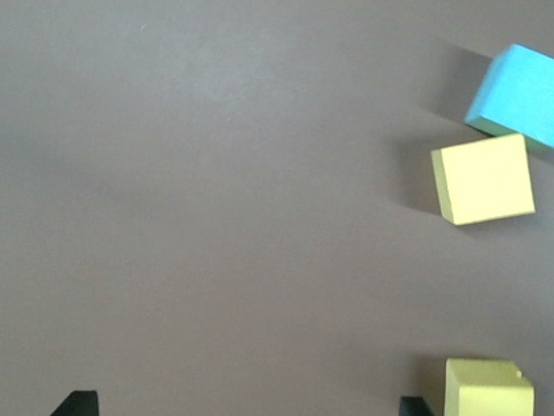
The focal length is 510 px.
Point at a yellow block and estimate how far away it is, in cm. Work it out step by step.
Pixel: (490, 398)
Opposite edges: (445, 408), (533, 412)
Size in pixels = sqrt((533 - 445)^2 + (412 - 408)^2) = 88 px
Actual size: about 7.0 cm
Depth = focal length * actual size / size in pixels = 510 * 7.0 / 88 = 40.6 cm
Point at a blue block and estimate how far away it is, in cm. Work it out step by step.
Pixel: (530, 95)
Opposite edges: (512, 132), (549, 56)
Size in pixels = sqrt((549 - 512)^2 + (132 - 56)^2) = 85 px
Actual size: about 6.0 cm
Depth = focal length * actual size / size in pixels = 510 * 6.0 / 85 = 36.0 cm
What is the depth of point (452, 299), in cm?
46.5
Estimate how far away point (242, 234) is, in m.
0.49
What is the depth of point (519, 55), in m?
0.38
